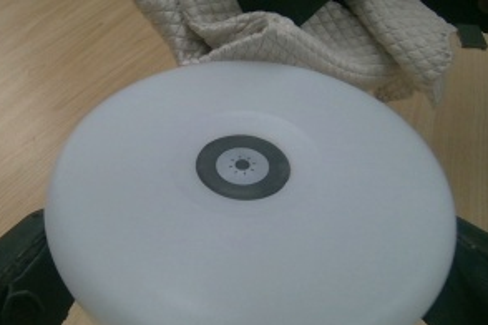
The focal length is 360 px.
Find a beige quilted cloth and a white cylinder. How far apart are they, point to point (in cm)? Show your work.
Beige quilted cloth: at (356, 50), depth ≈ 11.6 cm
White cylinder: at (251, 279), depth ≈ 5.1 cm
Offset across the image ≈ 7.4 cm
Depth offset = 11.6 - 5.1 = 6.5 cm
Total distance = sqrt(offset across the image^2 + depth offset^2) = sqrt(7.4^2 + 6.5^2) = 9.8 cm
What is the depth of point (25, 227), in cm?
7.6
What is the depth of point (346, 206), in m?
0.060
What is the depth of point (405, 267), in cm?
5.4
